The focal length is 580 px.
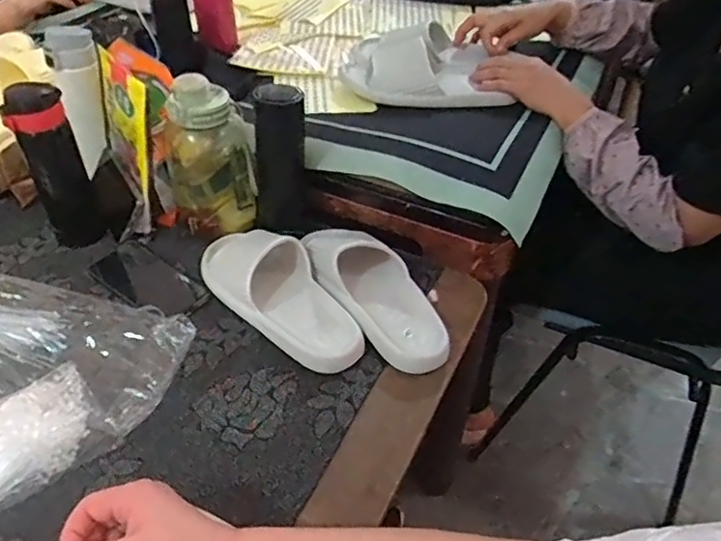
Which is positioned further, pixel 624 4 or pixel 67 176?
pixel 624 4

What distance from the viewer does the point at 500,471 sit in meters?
1.25

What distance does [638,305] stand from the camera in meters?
0.93

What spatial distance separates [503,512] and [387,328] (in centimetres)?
72.7

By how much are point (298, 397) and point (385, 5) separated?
902 millimetres

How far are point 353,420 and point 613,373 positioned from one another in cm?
104.8

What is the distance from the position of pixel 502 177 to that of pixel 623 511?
2.770 feet

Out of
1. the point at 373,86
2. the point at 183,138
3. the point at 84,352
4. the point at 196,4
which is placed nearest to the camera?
the point at 84,352

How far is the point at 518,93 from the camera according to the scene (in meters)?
0.87

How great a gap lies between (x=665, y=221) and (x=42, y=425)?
2.536ft

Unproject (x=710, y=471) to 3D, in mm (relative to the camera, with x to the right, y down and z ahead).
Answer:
(768, 442, 1279)

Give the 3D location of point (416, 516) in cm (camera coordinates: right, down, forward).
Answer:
(11.2, 49.5, 117.4)

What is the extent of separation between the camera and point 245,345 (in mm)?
679

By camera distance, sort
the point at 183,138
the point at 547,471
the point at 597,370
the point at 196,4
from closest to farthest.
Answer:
the point at 183,138 < the point at 196,4 < the point at 547,471 < the point at 597,370

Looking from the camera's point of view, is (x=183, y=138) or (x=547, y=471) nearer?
(x=183, y=138)

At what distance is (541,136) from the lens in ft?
2.76

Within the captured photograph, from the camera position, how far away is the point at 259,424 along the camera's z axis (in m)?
0.60

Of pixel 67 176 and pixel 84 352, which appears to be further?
pixel 67 176

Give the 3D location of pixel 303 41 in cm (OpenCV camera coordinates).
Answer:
(-10.2, -41.4, 105.3)

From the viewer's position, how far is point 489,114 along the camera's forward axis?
867 millimetres

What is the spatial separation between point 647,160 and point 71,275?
0.80 meters

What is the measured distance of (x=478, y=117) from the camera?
2.849ft

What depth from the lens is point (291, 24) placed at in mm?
1096
